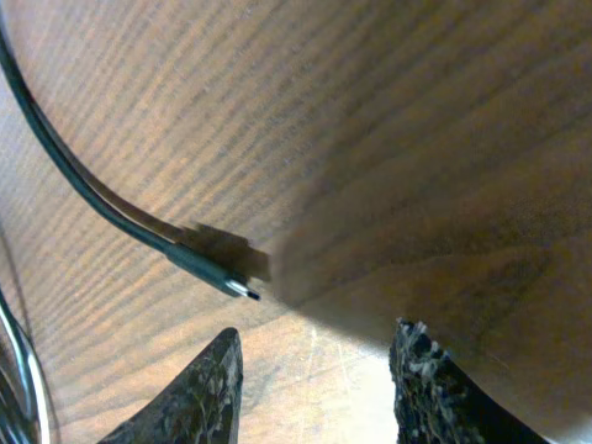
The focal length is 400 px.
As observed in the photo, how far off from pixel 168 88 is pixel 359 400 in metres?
0.10

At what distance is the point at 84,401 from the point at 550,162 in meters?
0.20

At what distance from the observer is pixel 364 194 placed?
93 millimetres

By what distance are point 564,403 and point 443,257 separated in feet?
0.13

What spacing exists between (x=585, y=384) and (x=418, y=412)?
33 mm

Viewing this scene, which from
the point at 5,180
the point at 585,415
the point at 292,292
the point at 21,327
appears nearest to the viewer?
the point at 585,415

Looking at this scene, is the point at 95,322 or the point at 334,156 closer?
the point at 334,156

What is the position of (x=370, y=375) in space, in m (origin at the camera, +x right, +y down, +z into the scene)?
(0.019, 0.040, 0.103)

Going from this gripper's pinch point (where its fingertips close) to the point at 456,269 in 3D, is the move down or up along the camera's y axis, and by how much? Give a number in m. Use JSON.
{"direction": "up", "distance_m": 0.024}

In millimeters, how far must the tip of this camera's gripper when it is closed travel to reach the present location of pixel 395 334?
23

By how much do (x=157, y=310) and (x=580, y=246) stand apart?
0.12 meters

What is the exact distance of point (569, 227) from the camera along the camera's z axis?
7.3cm

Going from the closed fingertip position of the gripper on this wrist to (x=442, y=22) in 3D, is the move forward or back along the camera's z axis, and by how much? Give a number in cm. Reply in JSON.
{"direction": "back", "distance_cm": 1.8}

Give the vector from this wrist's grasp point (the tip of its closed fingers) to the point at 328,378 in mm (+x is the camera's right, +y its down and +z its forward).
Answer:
(6, 9, 15)

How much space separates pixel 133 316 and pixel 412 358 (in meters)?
0.11

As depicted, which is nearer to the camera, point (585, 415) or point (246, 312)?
point (585, 415)

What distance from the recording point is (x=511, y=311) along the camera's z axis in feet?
0.27

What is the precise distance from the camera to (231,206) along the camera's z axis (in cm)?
11.4

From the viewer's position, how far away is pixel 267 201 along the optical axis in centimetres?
10.7

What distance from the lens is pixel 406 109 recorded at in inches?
3.30

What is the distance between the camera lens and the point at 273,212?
107mm

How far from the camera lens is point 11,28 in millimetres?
147

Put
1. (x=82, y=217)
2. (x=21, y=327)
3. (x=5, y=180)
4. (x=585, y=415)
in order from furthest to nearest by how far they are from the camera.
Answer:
(x=21, y=327) → (x=5, y=180) → (x=82, y=217) → (x=585, y=415)

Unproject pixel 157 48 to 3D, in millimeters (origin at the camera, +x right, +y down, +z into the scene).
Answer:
(-40, -50, 115)

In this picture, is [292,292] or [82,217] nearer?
[292,292]

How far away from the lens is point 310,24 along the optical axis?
0.296ft

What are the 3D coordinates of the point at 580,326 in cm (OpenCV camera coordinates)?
(5.6, 2.0, 7.6)
